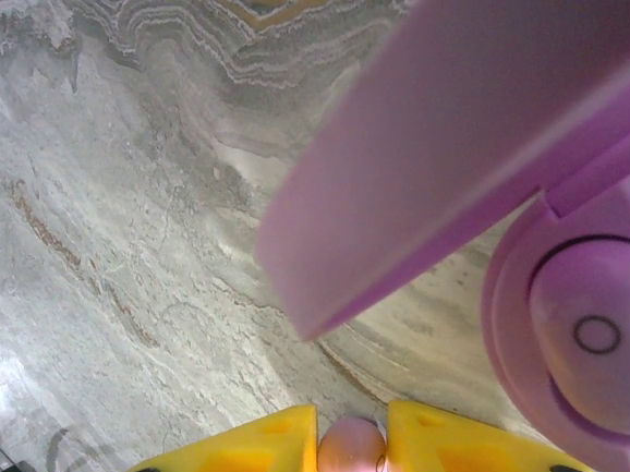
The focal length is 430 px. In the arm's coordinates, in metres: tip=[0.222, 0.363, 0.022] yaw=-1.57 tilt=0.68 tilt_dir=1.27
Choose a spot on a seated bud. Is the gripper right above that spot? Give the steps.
Seated bud: at (605, 331)
Where the gripper would land: (355, 423)
Error right in the picture ≈ 0.046 m
Error up in the picture ≈ 0.040 m
Picture right, in the arm's axes = (cos(yaw), sin(yaw)) = (cos(-1.57), sin(-1.57)) = (0.001, -1.000)
Picture up, in the arm's axes = (-sin(yaw), cos(yaw)) = (1.000, 0.001)
Move = error right × picture right + error up × picture up = 0.046 × (0.001, -1.000) + 0.040 × (1.000, 0.001) = (0.040, -0.046) m
New position = tip + move = (0.222, 0.363) + (0.040, -0.046) = (0.262, 0.317) m
Length of the move = √(0.040² + (-0.046)²) = 0.061 m
Lined up (within 0.02 m)? 0.061 ≥ 0.02, so no
